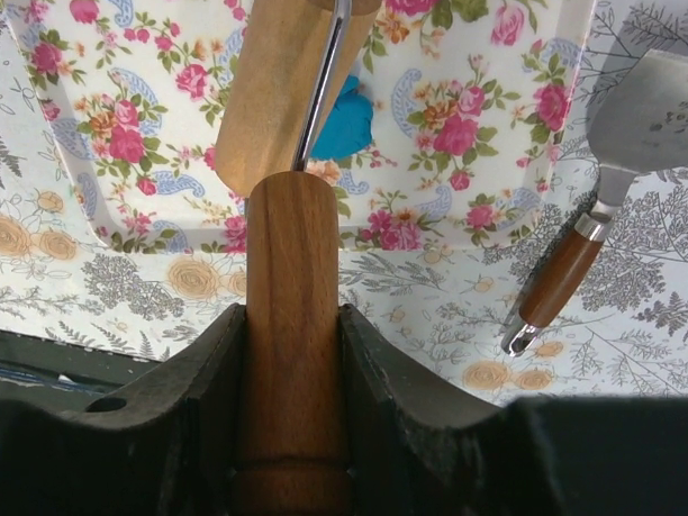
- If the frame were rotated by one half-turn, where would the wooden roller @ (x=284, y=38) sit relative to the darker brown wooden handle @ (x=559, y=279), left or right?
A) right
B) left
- A)
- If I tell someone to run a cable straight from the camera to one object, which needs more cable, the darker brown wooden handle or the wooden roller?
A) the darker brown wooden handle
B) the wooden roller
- A)
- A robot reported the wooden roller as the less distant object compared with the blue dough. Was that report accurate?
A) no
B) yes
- B)
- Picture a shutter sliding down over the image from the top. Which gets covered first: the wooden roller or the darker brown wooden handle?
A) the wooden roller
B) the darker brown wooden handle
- A)
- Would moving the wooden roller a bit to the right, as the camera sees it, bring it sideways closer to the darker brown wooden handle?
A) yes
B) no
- A)
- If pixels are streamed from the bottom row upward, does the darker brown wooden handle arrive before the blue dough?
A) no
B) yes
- B)
